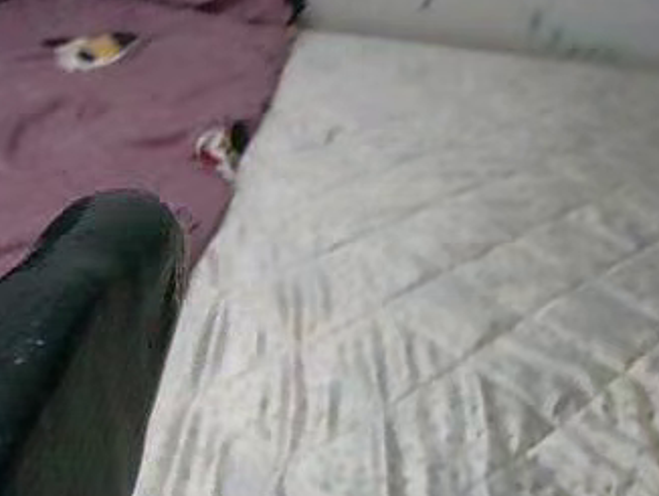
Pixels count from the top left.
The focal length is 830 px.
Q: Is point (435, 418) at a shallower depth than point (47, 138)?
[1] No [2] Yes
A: [2]
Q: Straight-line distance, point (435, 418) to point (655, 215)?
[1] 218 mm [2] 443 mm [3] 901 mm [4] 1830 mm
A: [2]
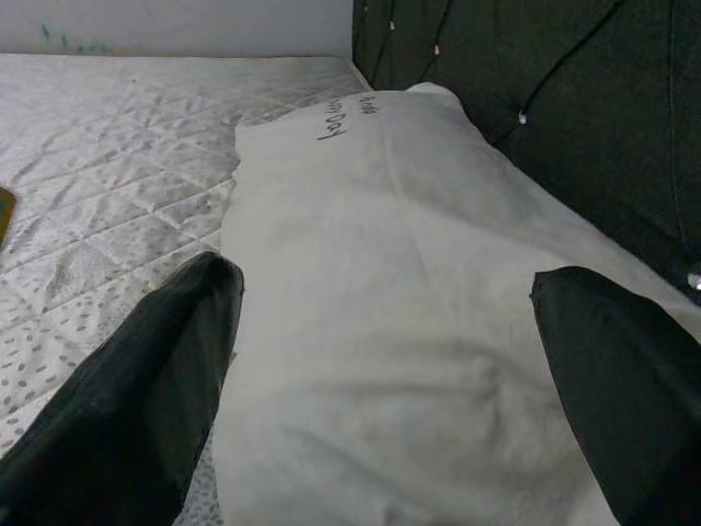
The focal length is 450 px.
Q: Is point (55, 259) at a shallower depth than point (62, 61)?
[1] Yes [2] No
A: [1]
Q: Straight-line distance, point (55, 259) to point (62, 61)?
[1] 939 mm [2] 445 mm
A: [1]
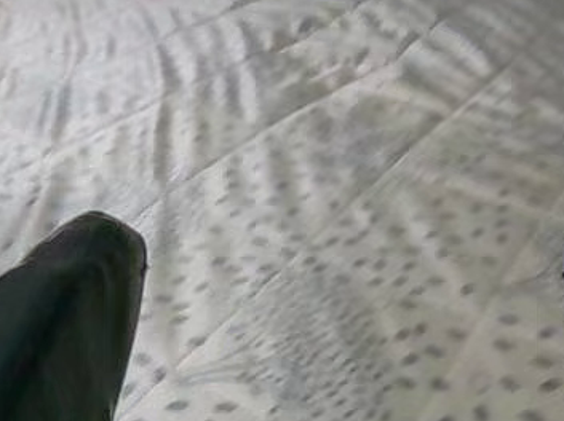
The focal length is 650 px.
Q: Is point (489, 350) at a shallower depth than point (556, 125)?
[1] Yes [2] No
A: [1]
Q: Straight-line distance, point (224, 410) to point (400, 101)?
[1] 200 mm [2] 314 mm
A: [2]
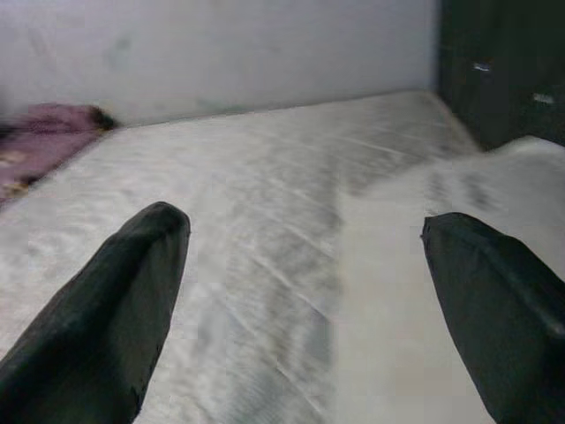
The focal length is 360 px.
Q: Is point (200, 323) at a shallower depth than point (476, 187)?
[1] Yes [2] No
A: [2]
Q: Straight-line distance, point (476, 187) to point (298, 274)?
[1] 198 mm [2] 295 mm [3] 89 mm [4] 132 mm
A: [2]
